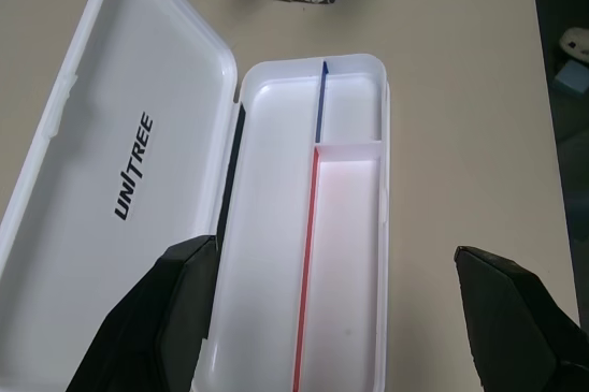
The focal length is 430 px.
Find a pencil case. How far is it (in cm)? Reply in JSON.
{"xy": [287, 250], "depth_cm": 21.8}
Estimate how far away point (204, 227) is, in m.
0.220
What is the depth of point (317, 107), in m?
0.241
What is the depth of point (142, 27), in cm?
20.1
